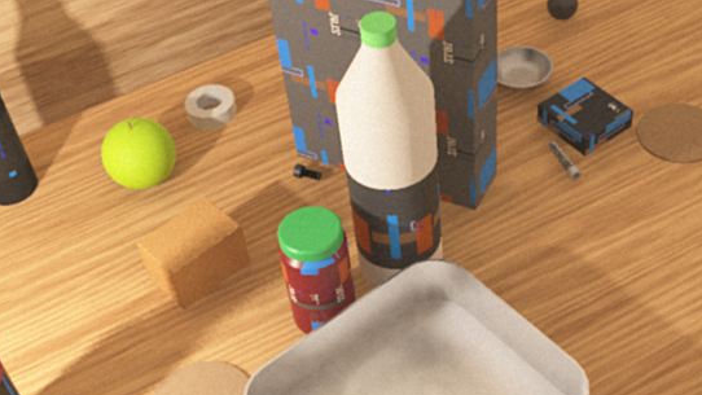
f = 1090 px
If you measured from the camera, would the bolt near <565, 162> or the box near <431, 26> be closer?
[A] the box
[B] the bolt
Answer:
[A]
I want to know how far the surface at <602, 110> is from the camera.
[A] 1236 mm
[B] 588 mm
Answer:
[A]
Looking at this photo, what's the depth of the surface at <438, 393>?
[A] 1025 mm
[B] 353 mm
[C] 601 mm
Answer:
[A]
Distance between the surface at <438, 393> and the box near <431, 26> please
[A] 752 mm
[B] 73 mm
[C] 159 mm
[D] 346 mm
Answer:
[D]
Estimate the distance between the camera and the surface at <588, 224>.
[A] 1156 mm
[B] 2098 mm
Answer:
[A]
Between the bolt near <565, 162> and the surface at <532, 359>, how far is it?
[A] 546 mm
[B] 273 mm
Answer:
[B]
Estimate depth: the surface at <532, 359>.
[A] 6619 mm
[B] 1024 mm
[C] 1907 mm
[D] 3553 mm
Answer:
[B]
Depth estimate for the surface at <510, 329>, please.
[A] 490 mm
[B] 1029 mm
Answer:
[B]
